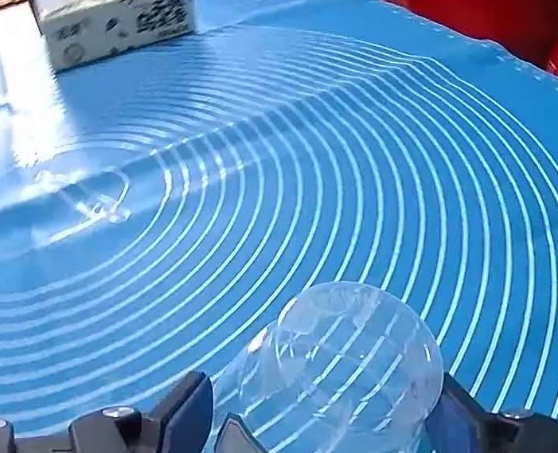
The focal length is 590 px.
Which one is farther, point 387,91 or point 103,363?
point 387,91

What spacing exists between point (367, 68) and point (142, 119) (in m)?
0.158

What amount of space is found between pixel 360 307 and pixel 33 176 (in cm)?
25.2

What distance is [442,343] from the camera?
20.3 cm

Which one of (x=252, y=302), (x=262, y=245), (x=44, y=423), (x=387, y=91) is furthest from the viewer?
(x=387, y=91)

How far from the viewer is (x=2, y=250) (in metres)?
0.275

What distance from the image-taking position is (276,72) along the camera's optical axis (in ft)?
1.349

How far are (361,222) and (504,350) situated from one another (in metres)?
0.092

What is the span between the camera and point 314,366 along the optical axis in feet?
0.463

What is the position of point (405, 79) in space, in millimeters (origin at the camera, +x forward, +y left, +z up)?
(379, -83, 98)

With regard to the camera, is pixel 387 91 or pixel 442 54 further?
pixel 442 54

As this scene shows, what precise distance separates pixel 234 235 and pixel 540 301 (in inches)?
5.27

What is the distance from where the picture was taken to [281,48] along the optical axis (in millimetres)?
447

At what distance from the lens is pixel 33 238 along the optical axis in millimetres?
281

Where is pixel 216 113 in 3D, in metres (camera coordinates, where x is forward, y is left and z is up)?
(0.365, 0.040, 0.070)

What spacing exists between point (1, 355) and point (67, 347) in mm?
31

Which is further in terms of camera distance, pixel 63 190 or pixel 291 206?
pixel 63 190

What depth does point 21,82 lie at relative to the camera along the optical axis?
0.463 meters

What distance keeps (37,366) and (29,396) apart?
0.015m

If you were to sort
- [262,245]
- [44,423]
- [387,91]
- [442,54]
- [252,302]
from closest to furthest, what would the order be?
[44,423] < [252,302] < [262,245] < [387,91] < [442,54]

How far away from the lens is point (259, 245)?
0.259m

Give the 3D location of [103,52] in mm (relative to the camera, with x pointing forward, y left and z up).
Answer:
(469, 148, 145)

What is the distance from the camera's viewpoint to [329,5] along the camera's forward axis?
0.532 m
